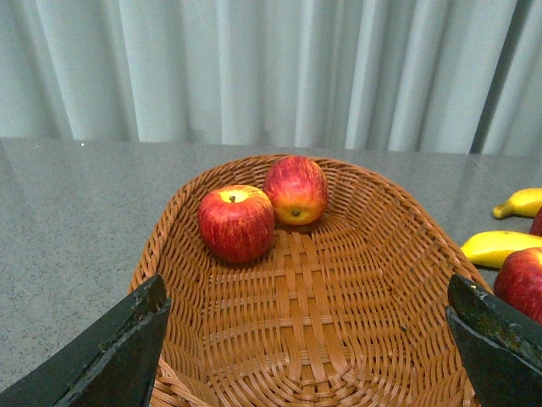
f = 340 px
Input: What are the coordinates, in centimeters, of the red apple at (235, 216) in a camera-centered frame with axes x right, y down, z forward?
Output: -3.0, 0.7, 28.7
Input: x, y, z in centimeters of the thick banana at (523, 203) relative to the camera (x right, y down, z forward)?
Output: 32.2, -0.7, 42.7
